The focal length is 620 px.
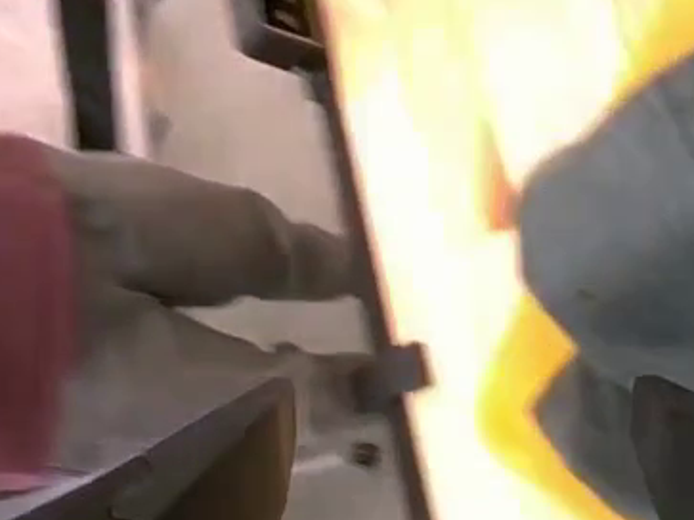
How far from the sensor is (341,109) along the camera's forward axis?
1.241ft

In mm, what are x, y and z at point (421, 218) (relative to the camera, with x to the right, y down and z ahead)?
(40, -21, 326)

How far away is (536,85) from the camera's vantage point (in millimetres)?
279

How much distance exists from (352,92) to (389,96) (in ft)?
0.10

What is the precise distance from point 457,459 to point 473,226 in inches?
4.54

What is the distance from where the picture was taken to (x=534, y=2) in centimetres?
28.3

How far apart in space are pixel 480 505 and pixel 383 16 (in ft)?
0.88

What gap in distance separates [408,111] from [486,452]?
18.2cm

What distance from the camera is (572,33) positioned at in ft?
0.88

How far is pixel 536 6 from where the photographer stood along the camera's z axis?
282 millimetres

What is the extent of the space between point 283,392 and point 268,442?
0.034ft

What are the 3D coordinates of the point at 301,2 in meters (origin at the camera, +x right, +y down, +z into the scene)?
(-0.027, -0.157, 0.392)

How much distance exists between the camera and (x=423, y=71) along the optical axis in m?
0.33

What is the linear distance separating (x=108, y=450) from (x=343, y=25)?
17.62 inches

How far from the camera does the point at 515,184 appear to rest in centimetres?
28.4

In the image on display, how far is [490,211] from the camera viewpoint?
293 mm

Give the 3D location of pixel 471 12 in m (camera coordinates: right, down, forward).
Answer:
(0.063, -0.123, 0.310)

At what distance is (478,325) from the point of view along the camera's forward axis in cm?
29.4
